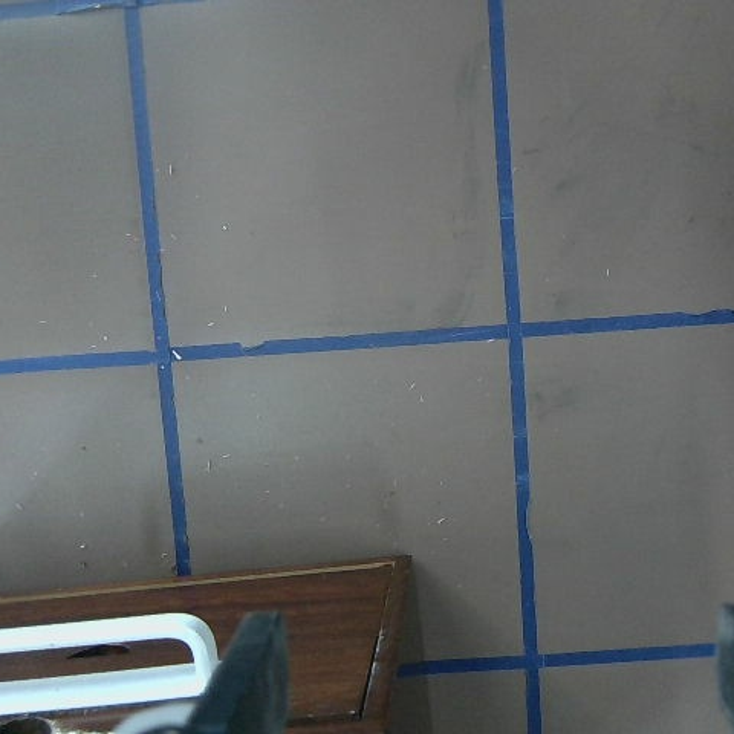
**Question:** From the wrist camera's point of view, how high or low is the handle relative to the gripper's aim in cm? Answer in JSON. Count down as positive.
**Answer:** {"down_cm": 12.7}

**Question:** How far does the handle sit to either side of the jaws in cm? Answer in JSON. Positive means right.
**Answer:** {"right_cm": -16.1}

**Question:** How far forward must the end effector still travel before its fingertips come level with the handle in cm? Answer in JSON.
**Answer:** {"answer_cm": 19.7}

